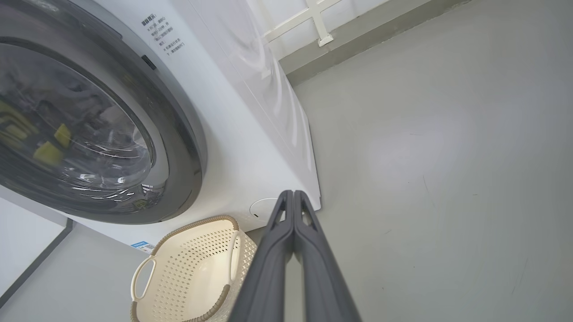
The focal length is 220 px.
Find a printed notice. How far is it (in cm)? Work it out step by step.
Pixel: (160, 29)
Edge pixels: (152, 41), (172, 26)
Apparent span = sqrt((172 - 152)^2 + (41 - 26)^2) = 25 px
Real span ≈ 3.0 cm
Distance = focal length * real span / apparent span = 220 * 3.0 / 25 = 26.4 cm
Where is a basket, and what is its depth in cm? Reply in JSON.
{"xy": [202, 256], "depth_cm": 60.4}
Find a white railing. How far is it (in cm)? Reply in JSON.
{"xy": [293, 21], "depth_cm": 89.4}
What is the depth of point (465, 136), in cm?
46.4
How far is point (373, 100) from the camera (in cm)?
70.9
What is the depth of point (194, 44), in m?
0.26
